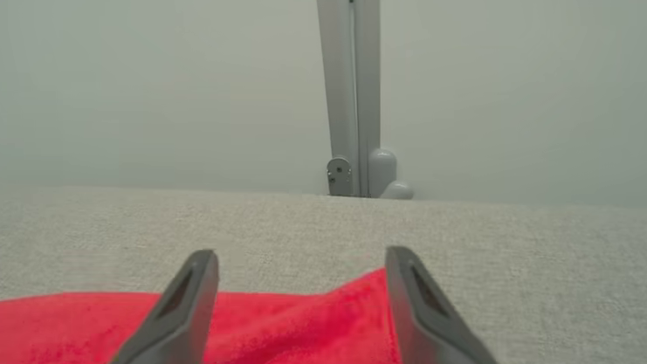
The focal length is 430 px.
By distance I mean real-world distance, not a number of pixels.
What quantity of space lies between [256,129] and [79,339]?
47.1cm

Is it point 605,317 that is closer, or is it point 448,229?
point 605,317

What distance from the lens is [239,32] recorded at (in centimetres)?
57.3

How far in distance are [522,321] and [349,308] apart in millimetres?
91

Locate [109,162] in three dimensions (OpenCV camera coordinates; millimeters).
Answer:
(-375, -34, 733)

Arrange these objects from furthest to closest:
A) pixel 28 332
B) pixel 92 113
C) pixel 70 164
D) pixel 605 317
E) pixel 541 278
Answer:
pixel 70 164
pixel 92 113
pixel 541 278
pixel 605 317
pixel 28 332

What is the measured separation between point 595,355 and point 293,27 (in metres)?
0.478

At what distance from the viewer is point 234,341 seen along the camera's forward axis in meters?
0.184

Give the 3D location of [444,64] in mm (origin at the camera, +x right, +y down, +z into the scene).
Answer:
(146, -141, 554)

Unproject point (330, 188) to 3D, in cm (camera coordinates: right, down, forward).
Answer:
(1.0, 1.1, 66.7)

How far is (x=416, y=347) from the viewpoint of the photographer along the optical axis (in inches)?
3.30

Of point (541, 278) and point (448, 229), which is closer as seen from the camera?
point (541, 278)

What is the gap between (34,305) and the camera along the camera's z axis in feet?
0.701

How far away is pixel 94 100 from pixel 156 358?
705mm

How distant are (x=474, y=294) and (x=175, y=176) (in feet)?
1.938

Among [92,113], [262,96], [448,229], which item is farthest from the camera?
[92,113]

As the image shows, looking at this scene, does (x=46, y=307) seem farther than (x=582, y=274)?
No

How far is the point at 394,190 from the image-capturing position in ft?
2.145

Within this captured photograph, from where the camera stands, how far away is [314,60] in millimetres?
575

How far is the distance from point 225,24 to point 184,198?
11.85 inches

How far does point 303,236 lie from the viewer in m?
0.299

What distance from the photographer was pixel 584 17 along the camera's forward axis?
0.499 m

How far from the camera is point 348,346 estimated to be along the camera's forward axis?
19.4 cm
